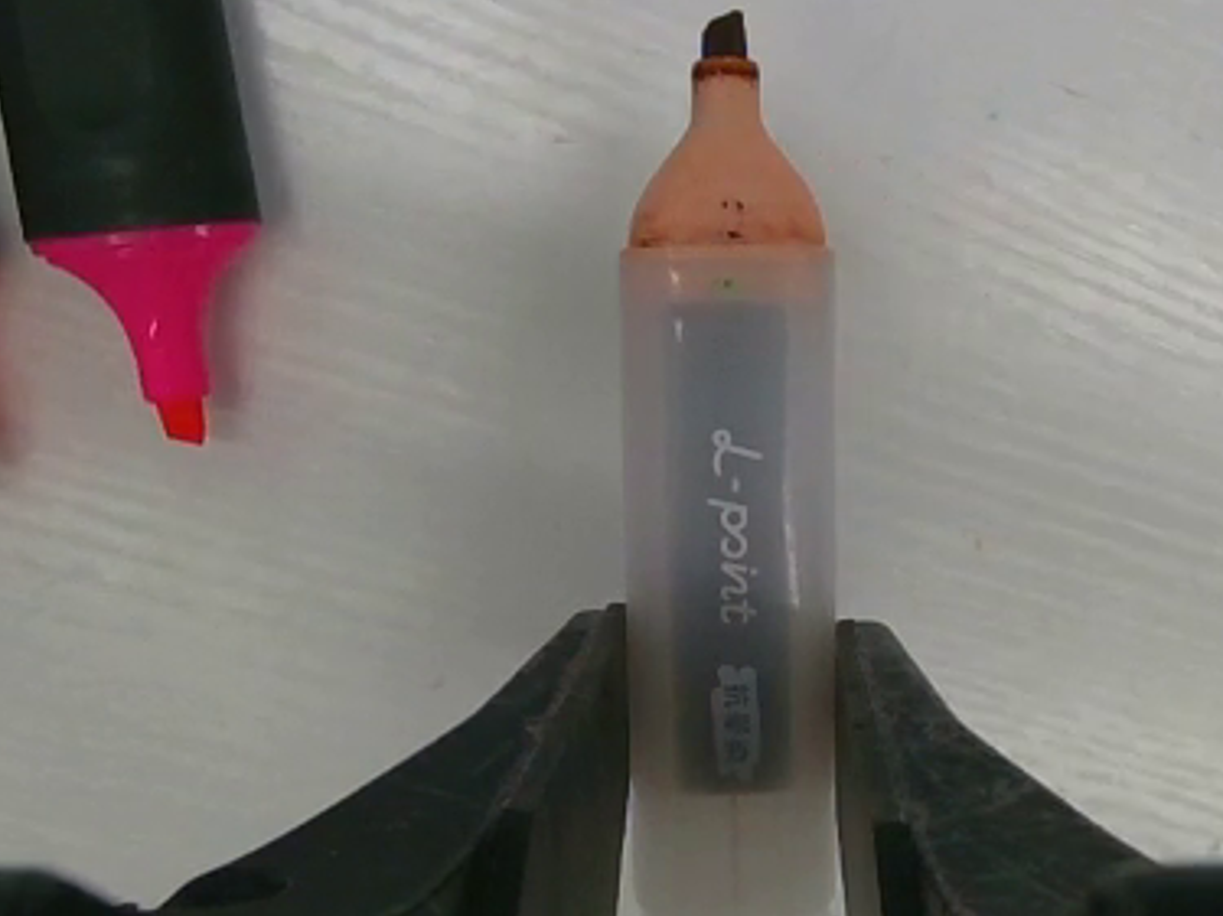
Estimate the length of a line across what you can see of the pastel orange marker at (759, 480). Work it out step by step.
Real span ≈ 2.1 cm
Edges: (627, 482), (833, 479)
Span in the image = sqrt((833 - 627)^2 + (482 - 479)^2) = 206 px
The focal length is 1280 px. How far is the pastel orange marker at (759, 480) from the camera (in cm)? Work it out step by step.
Depth = focal length * real span / span in the image = 1280 * 2.1 / 206 = 13.0 cm
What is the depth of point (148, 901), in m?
0.184
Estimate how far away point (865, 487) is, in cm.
18.2
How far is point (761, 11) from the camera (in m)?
0.166
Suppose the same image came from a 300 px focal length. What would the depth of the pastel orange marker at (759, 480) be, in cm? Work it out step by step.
Depth = focal length * real span / span in the image = 300 * 2.1 / 206 = 3.1 cm
